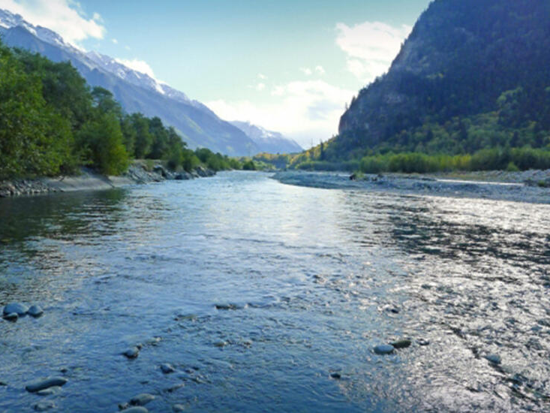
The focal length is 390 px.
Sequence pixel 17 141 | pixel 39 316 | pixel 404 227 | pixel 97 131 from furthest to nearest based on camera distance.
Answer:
pixel 97 131, pixel 17 141, pixel 404 227, pixel 39 316

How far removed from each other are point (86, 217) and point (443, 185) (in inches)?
2275

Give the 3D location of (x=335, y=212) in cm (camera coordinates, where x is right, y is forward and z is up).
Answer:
(441, 2842, -42)

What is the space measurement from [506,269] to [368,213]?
16040mm

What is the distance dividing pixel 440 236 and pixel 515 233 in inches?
183

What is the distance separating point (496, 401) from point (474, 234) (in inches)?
631

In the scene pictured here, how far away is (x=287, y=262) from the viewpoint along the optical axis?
12.7 meters

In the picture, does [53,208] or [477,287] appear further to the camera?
[53,208]

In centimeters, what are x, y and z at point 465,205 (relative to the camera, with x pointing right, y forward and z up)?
(1809, 3671, 10)

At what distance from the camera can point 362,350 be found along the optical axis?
6.41 meters

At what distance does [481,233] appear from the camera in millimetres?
19735

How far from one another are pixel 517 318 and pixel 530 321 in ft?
0.72

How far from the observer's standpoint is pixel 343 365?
5905mm

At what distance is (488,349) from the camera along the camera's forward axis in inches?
252

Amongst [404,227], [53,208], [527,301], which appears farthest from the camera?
[53,208]

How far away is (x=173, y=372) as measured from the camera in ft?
18.2

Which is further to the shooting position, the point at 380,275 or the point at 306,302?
the point at 380,275

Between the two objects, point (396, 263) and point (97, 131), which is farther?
point (97, 131)

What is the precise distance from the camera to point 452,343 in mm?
6622

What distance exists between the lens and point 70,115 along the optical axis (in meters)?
57.7

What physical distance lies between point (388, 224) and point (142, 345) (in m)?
18.5

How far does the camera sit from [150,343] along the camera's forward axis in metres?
6.46

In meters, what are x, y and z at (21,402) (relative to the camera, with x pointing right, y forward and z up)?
(-3.10, 4.71, -2.39)
